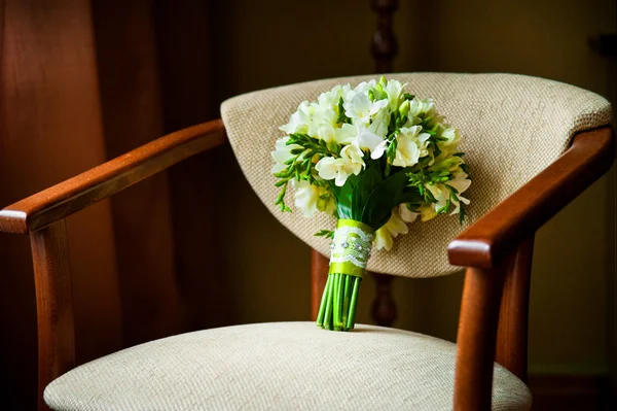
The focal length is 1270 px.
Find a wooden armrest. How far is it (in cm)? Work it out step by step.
Pixel: (534, 202)
Endpoints: (454, 264), (612, 138)
Size in pixels = sqrt((612 - 454)**2 + (264 - 138)**2) = 202 px
Physical size ~ 20.9 cm
Depth = focal length * physical size / size in pixels = 1270 * 20.9 / 202 = 131.4 cm
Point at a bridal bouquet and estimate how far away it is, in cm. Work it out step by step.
Pixel: (367, 176)
Endpoints: (322, 327), (396, 81)
Size in pixels = sqrt((396 - 322)**2 + (327 - 81)**2) = 257 px
Physical size ~ 31.2 cm
Depth = focal length * physical size / size in pixels = 1270 * 31.2 / 257 = 154.2 cm
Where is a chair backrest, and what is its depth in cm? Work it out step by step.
Pixel: (468, 104)
Endpoints: (243, 169), (610, 120)
Size in pixels = sqrt((610 - 243)**2 + (169 - 120)**2) = 370 px
Physical size ~ 47.5 cm
Depth = focal length * physical size / size in pixels = 1270 * 47.5 / 370 = 163.0 cm
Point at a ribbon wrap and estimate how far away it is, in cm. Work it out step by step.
Pixel: (351, 247)
Endpoints: (345, 273), (356, 221)
Size in pixels = sqrt((356 - 345)**2 + (273 - 221)**2) = 53 px
Physical size ~ 6.5 cm
Depth = focal length * physical size / size in pixels = 1270 * 6.5 / 53 = 155.8 cm
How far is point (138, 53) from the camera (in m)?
1.946
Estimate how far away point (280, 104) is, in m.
1.737
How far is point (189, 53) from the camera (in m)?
2.092
